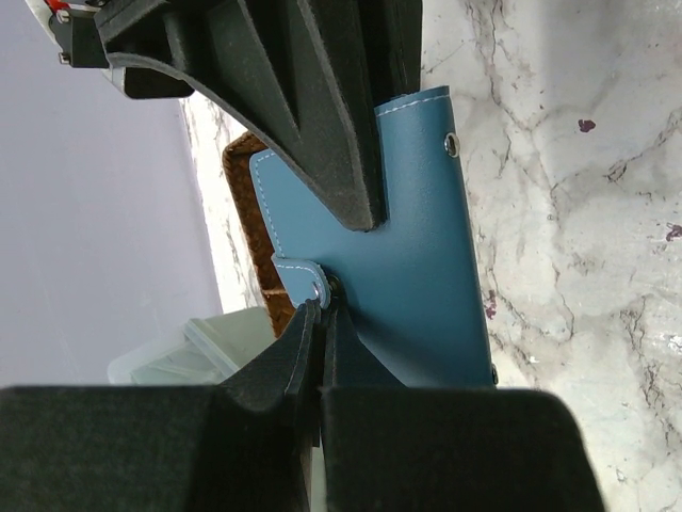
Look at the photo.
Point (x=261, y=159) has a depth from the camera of 5.9in.
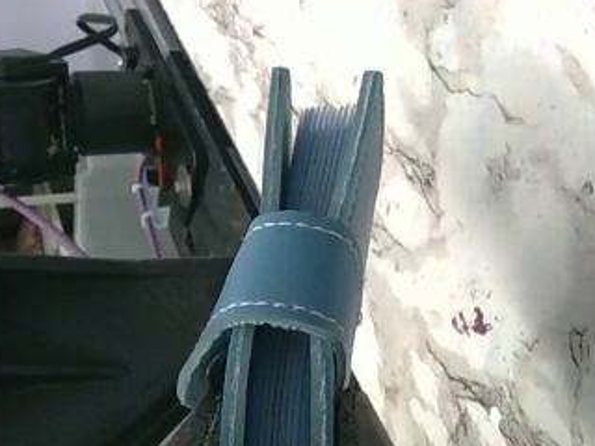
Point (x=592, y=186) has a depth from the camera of 8.0in.
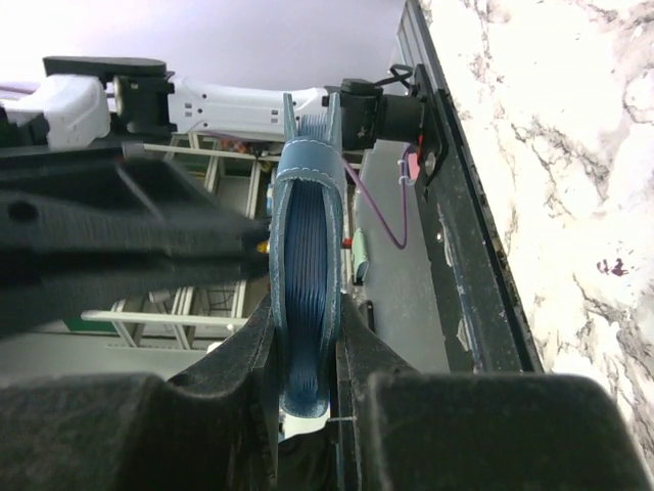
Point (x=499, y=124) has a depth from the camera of 14.4in.
